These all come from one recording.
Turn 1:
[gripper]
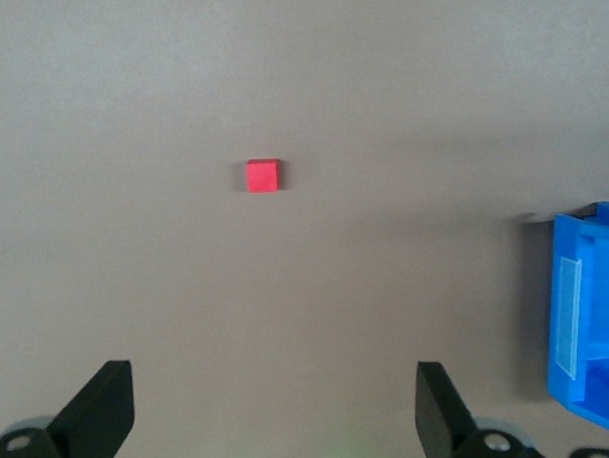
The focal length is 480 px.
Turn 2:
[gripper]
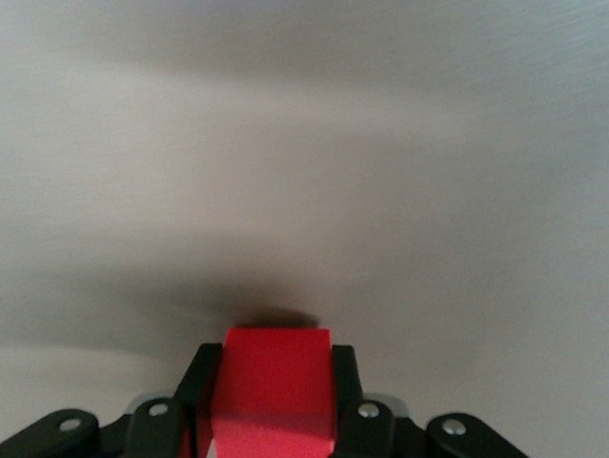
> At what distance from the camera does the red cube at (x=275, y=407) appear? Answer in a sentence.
The distance from the camera to the red cube at (x=275, y=407) comes out to 13.6 cm.
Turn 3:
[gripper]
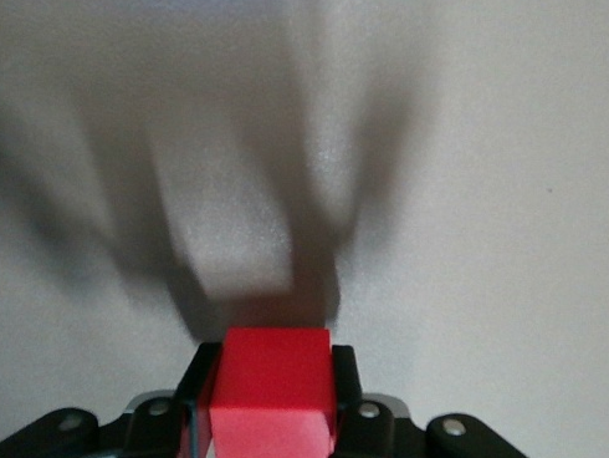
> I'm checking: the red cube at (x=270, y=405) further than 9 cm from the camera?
Yes.
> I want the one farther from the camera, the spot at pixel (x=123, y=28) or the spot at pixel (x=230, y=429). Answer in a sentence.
Of the spot at pixel (x=123, y=28) and the spot at pixel (x=230, y=429), the more remote from the camera is the spot at pixel (x=230, y=429).
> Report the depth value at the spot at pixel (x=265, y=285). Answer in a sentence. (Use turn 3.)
As far as I can tell, the spot at pixel (x=265, y=285) is 15.8 cm from the camera.
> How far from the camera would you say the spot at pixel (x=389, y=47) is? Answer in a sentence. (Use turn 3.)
The image puts the spot at pixel (x=389, y=47) at a depth of 11.9 cm.
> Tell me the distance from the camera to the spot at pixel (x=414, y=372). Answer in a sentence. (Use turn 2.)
Seen from the camera, the spot at pixel (x=414, y=372) lies at a depth of 17.8 cm.
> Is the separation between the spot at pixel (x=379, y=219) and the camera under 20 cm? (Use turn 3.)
Yes.
